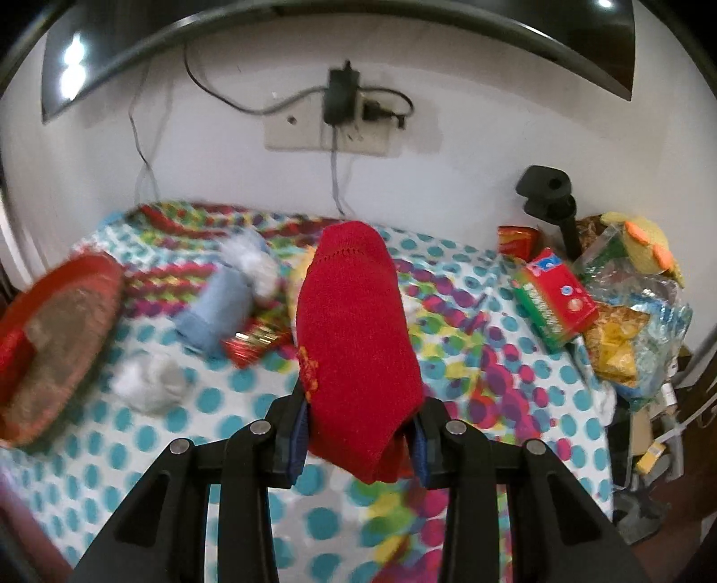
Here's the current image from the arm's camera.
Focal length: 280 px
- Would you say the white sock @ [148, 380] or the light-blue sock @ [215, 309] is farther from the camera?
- the light-blue sock
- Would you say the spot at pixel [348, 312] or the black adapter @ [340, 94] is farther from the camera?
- the black adapter @ [340, 94]
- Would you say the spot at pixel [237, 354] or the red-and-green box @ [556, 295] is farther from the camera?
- the red-and-green box @ [556, 295]
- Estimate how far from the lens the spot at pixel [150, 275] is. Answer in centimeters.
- roughly 29.8 centimeters
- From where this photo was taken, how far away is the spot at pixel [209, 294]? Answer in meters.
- roughly 0.221 meters
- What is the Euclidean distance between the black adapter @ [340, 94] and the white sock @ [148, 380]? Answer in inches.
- roughly 13.2 inches
